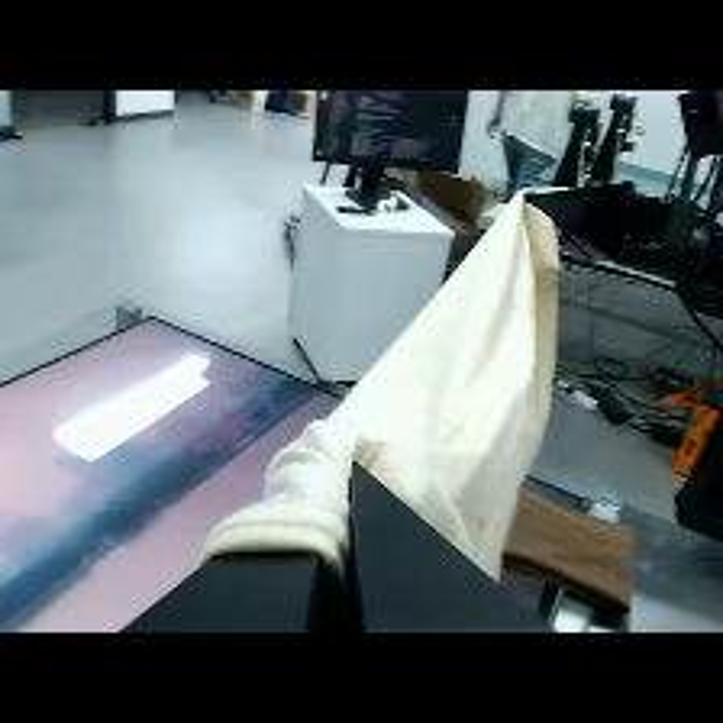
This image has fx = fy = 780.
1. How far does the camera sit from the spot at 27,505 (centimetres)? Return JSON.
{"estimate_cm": 101.2}
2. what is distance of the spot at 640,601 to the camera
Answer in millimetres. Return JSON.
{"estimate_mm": 1081}
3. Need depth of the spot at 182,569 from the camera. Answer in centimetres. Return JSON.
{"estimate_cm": 96.7}
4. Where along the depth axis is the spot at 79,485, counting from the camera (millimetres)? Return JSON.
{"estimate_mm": 1063}
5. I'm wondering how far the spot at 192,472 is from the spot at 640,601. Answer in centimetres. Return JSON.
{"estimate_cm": 66.0}
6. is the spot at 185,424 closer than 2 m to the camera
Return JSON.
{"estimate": true}
